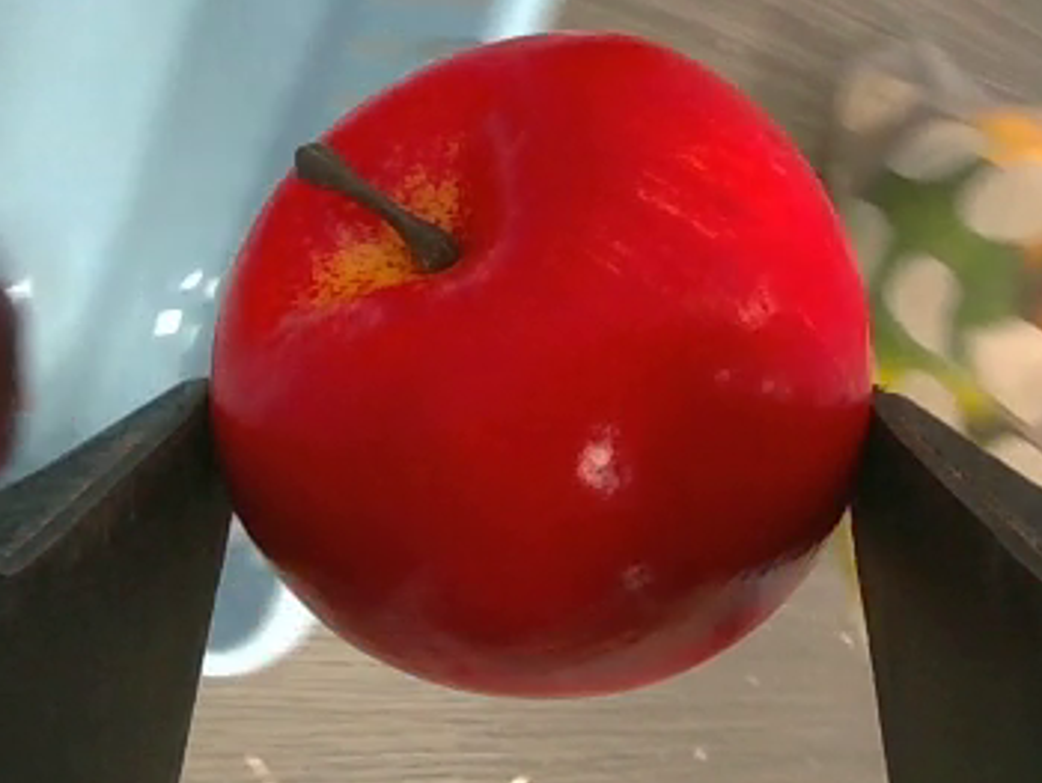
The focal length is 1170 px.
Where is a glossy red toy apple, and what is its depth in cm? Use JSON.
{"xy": [543, 367], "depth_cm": 10.9}
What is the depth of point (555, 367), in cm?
10.9
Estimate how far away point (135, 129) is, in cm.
29.1
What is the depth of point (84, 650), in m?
0.100
